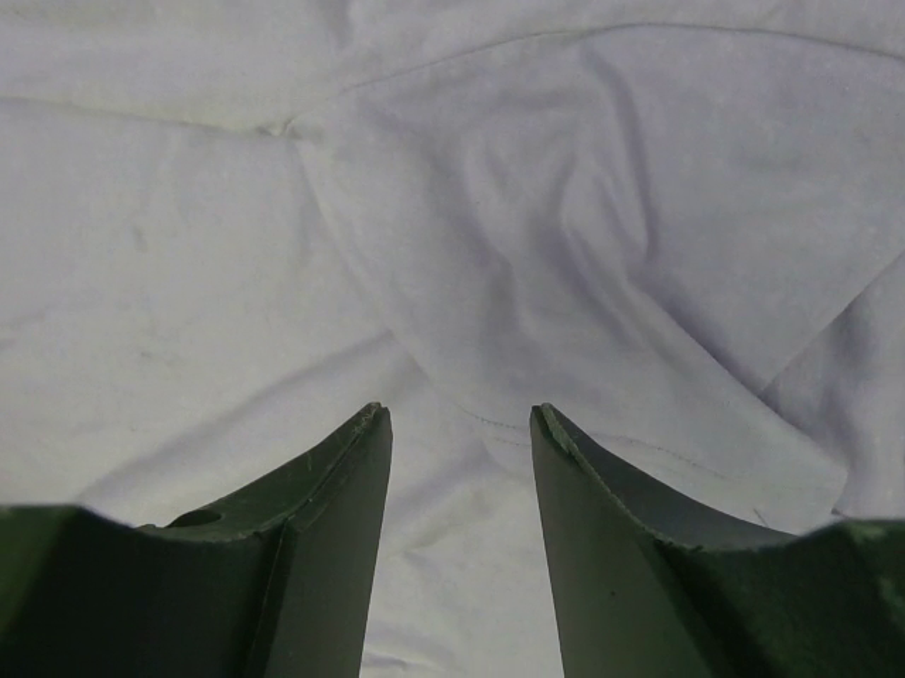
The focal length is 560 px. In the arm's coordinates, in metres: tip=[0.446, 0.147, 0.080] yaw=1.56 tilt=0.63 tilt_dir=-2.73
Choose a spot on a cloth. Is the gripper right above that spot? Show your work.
Cloth: at (284, 215)
Spot straight below the gripper: (510, 344)
Error right in the image ≈ -0.089 m
Error up in the image ≈ 0.045 m
Image right, in the arm's axes = (cos(yaw), sin(yaw)) = (cos(1.56), sin(1.56)) = (0.011, 1.000)
Image up, in the arm's axes = (-sin(yaw), cos(yaw)) = (-1.000, 0.011)
Move = error right × image right + error up × image up = -0.089 × (0.011, 1.000) + 0.045 × (-1.000, 0.011) = (-0.046, -0.089) m
New position = tip + move = (0.446, 0.147) + (-0.046, -0.089) = (0.400, 0.058) m
Length of the move = √((-0.046)² + (-0.089)²) = 0.100 m
Lined up (within 0.02 m)? 0.100 ≥ 0.02, so no
